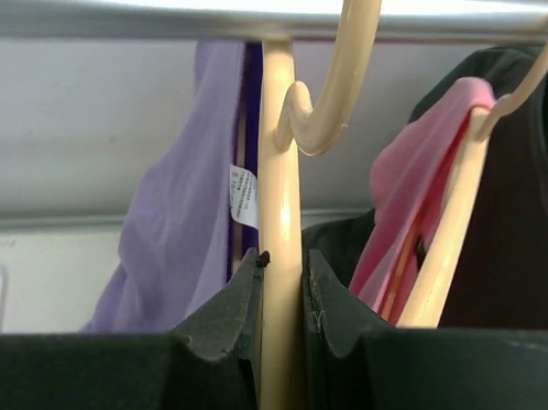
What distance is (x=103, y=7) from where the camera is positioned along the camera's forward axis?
5.44 inches

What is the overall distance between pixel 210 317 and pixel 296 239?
0.045 m

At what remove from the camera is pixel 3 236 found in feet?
2.063

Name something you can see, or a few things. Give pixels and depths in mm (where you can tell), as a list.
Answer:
- rail (95, 10): 138 mm
- hanger (280, 199)

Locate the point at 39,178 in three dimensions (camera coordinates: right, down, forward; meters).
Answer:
(-0.334, -0.038, 0.620)

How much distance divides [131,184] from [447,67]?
479mm

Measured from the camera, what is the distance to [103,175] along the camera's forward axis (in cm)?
63.0

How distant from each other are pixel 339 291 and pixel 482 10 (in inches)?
5.65

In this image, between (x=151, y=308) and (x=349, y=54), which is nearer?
(x=349, y=54)

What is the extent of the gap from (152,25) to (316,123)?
0.264ft

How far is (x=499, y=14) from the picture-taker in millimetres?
177

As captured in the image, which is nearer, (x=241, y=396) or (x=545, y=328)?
(x=241, y=396)

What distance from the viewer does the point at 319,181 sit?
2.398ft

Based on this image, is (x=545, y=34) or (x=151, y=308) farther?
(x=151, y=308)

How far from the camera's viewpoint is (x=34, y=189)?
63.7 cm

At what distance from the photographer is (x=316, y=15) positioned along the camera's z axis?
6.21 inches

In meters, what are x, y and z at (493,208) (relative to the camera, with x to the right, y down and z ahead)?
(0.189, 0.003, 0.365)

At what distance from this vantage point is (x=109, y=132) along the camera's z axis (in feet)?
1.863
